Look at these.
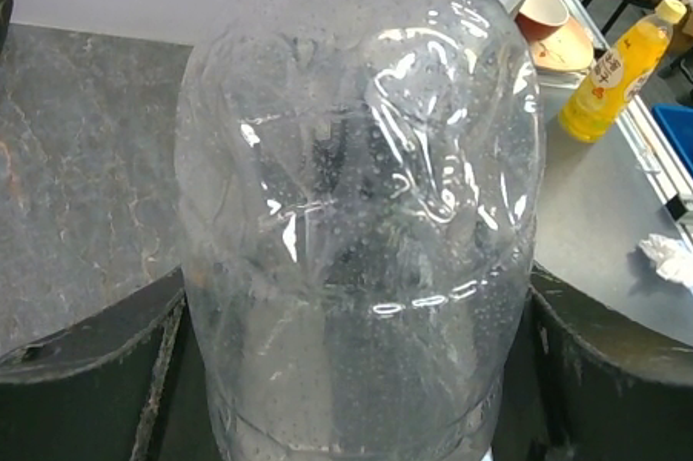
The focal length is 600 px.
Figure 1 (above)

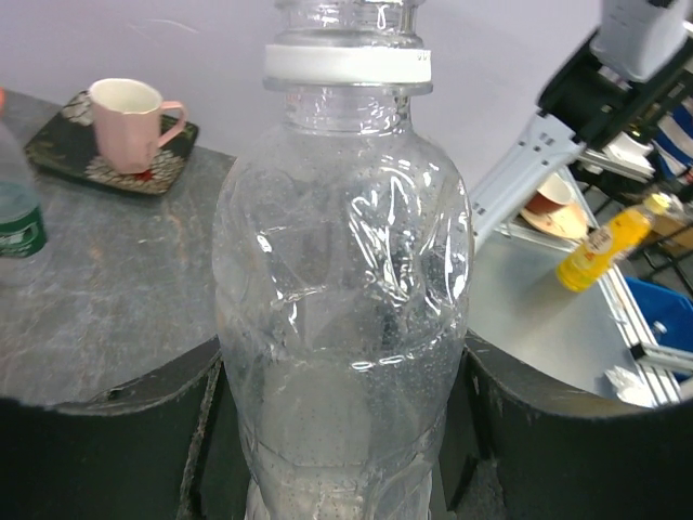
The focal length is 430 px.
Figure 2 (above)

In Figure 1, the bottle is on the right.
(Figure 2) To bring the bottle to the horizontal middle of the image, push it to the left.
